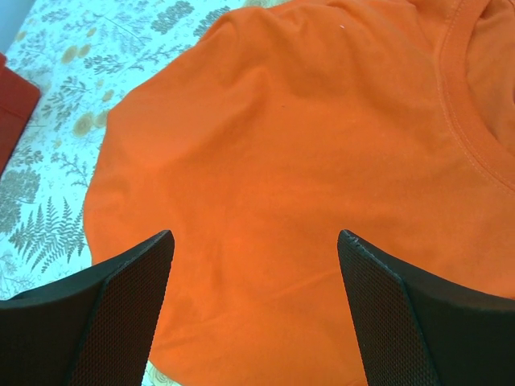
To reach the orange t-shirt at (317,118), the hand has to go right.
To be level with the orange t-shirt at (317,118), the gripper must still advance 15.5 centimetres.
